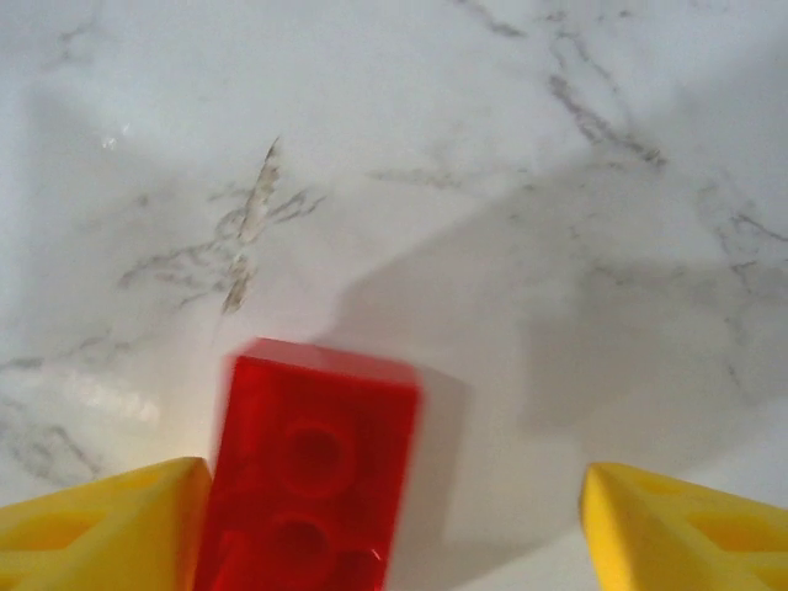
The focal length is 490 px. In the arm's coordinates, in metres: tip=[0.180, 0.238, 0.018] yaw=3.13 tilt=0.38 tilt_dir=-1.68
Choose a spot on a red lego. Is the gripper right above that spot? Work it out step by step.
Red lego: pixel (308, 474)
Where the gripper would land: (396, 486)
Gap right in the image ≈ -0.015 m
Gap up in the image ≈ 0.008 m
Image right, in the arm's axes = (cos(yaw), sin(yaw)) = (cos(3.13), sin(3.13)) = (-1.000, 0.012)
Image up, in the arm's axes = (-sin(yaw), cos(yaw)) = (-0.012, -1.000)
Move = gap right × image right + gap up × image up = -0.015 × (-1.000, 0.012) + 0.008 × (-0.012, -1.000) = (0.015, -0.008) m
Goal = tip + move = (0.180, 0.238) + (0.015, -0.008) = (0.195, 0.230) m
Distance to move = √(0.015² + (-0.008)²) = 0.017 m
Lined up (within 0.02 m)? 0.017 < 0.02, so yes
